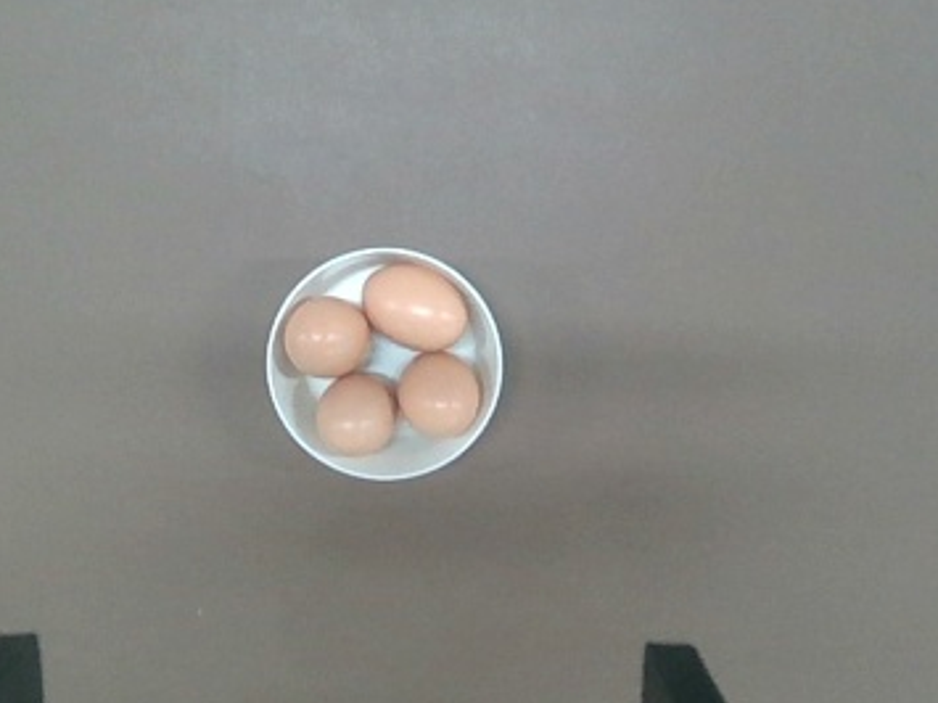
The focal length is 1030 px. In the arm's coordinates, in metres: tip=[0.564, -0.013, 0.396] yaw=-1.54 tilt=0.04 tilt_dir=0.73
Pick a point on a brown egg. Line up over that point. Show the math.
Brown egg: pixel (439, 384)
Where the gripper would land: (408, 349)
Gap right in the picture ≈ 0.015 m
Gap up in the picture ≈ -0.017 m
Picture right, in the arm's axes = (cos(yaw), sin(yaw)) = (cos(-1.54), sin(-1.54)) = (0.031, -1.000)
Picture up, in the arm's axes = (-sin(yaw), cos(yaw)) = (1.000, 0.031)
Move = gap right × picture right + gap up × picture up = 0.015 × (0.031, -1.000) + (-0.017) × (1.000, 0.031) = (-0.017, -0.016) m
New position = tip + move = (0.564, -0.013) + (-0.017, -0.016) = (0.547, -0.029) m
Length of the move = √((-0.017)² + (-0.016)²) = 0.023 m
Lined up before the move (within 0.02 m)? 0.023 ≥ 0.02, so no
